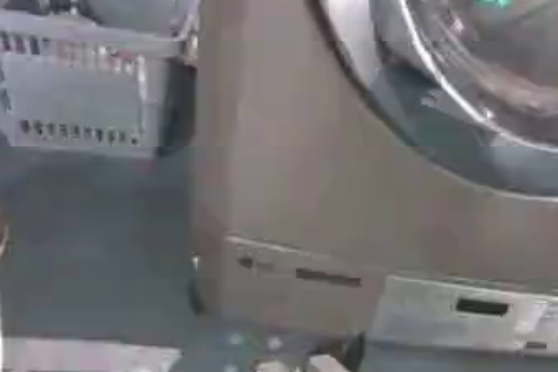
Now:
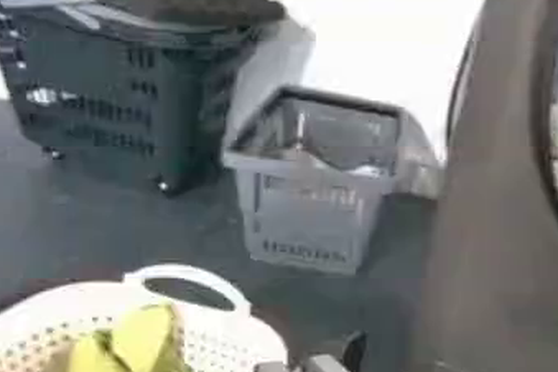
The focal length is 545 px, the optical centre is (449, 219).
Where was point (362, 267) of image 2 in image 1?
[162, 149]
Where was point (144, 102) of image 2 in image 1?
out of view
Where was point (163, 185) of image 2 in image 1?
out of view
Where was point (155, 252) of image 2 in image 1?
out of view
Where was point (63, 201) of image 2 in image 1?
out of view
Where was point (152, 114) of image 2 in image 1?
out of view
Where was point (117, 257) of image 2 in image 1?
out of view
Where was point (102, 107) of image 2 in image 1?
out of view
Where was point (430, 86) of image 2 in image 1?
out of view
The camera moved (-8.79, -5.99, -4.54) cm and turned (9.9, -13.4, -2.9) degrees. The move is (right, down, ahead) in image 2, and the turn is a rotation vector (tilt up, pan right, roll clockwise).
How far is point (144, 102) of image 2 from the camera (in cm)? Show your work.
Match in image 1: out of view, so can't triangulate
Estimated depth ~ 101.3 cm
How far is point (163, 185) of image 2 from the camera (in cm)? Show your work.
Match in image 1: out of view, so can't triangulate
Estimated depth ~ 109.3 cm
